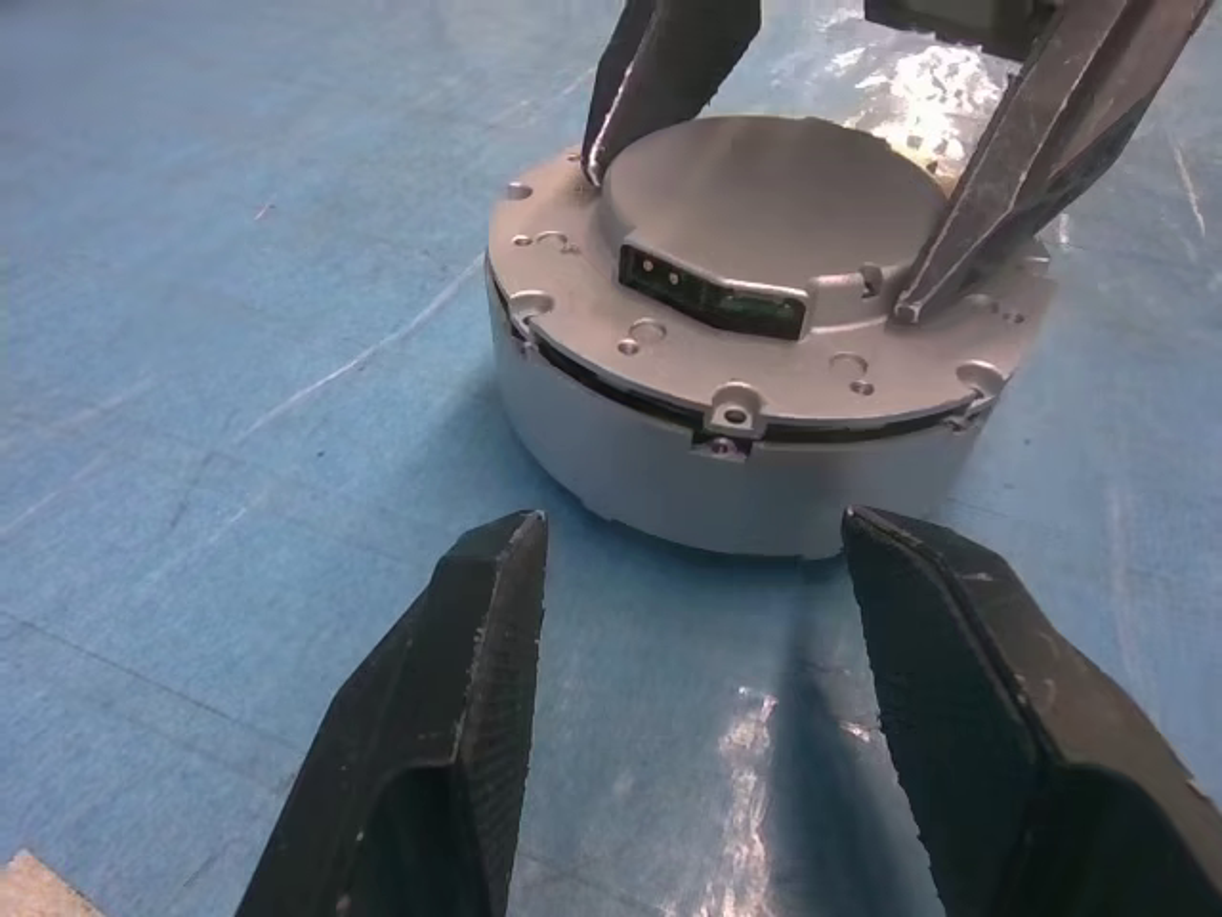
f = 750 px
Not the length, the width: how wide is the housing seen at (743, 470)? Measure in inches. 3.5 in.
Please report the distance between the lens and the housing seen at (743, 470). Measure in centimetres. 10.1 cm.
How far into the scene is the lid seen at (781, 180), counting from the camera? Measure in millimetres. 117 mm.
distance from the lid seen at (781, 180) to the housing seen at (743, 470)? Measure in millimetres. 49 mm.
